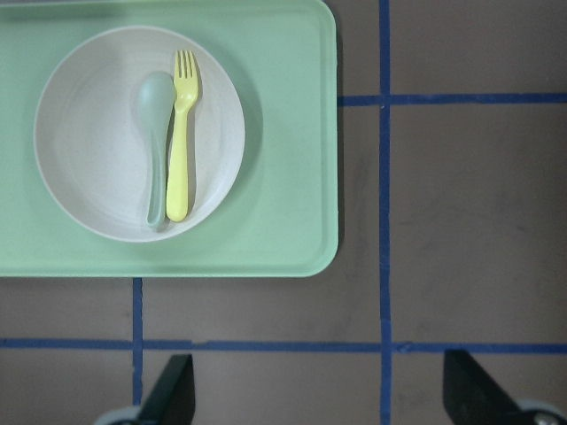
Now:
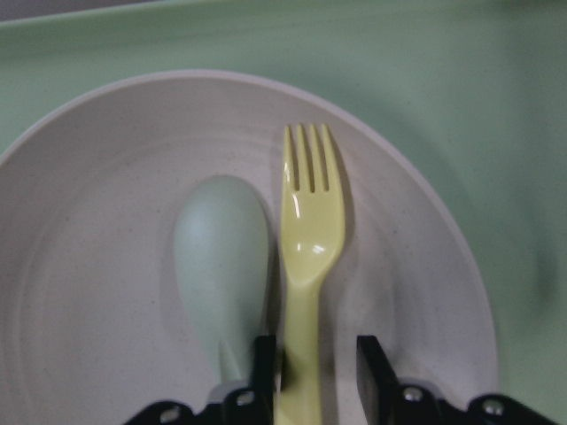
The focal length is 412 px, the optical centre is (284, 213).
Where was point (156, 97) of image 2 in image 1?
[131, 36]
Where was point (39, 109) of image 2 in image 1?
[80, 41]
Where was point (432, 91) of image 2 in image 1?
[240, 43]
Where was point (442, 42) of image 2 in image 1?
[244, 24]
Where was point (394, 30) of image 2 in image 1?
[227, 18]
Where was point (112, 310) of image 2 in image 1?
[108, 126]
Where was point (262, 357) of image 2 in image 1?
on the gripper
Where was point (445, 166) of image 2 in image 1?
[243, 72]
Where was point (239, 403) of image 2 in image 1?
on the gripper
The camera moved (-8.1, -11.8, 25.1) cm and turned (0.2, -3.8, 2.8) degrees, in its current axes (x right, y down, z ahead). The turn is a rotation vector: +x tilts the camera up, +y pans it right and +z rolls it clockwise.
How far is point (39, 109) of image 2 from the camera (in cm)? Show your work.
In image 1: (80, 41)
Lens distortion: small
With the camera's turn undone = (80, 41) rotated by (-0.2, 3.8, -2.8) degrees = (105, 57)
Parallax in x = 105 - 39 = 66 px
Pixels from centre = 105 - 284 = -179 px
Depth = (focal length × move right - pixels from centre × move ahead) / parallax = (412 × (-8.1) - (-179) × 25.1) / 66 = (-3337.2 - (-4492.9)) / 66 = 1155.7 / 66 = 17.5 cm
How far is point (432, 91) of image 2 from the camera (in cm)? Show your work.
In image 1: (240, 43)
Lens distortion: small
With the camera's turn undone = (240, 43) rotated by (-0.2, 3.8, -2.8) degrees = (259, 47)
Parallax in x = 259 - 432 = -173 px
Pixels from centre = 259 - 284 = -25 px
Depth = (focal length × move right - pixels from centre × move ahead) / parallax = (412 × (-8.1) - (-25) × 25.1) / (-173) = (-3337.2 - (-627.5)) / (-173) = -2709.7 / (-173) = 15.7 cm
